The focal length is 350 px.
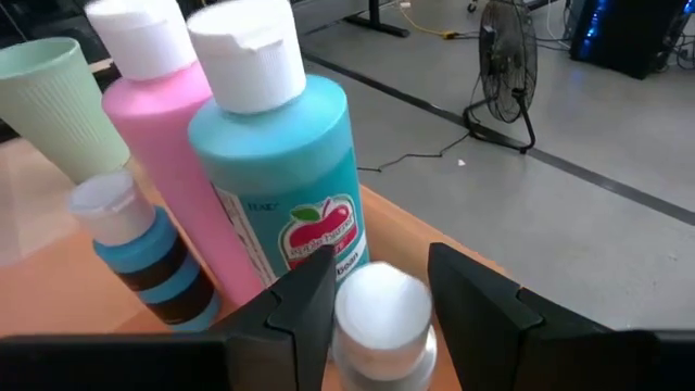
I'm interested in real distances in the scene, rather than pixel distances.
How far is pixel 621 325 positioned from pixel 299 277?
1.277 m

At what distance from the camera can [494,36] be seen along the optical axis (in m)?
1.527

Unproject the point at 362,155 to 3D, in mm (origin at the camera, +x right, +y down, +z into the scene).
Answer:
(39, -195, 1725)

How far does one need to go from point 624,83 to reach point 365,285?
252.5 cm

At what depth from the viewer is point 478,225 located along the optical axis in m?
1.340

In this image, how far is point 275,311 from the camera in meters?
0.064

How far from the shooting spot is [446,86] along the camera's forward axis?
213.5 cm

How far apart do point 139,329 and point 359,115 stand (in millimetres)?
1872

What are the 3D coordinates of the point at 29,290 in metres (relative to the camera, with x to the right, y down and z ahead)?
(-0.160, 0.047, 0.171)

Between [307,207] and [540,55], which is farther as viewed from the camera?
[540,55]

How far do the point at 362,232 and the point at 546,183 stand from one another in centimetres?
155.3

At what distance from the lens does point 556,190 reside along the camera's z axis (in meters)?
1.429

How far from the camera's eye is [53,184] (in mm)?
326

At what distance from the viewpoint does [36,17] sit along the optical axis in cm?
246.3

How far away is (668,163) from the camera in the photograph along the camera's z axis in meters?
1.480

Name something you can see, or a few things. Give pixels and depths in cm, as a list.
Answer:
- teal bottle [289,173]: 9.6 cm
- small blue bottle [137,244]: 15.4 cm
- mint-green cup [54,103]: 26.9 cm

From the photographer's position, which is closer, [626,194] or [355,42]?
[626,194]

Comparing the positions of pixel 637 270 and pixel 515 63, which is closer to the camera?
pixel 637 270
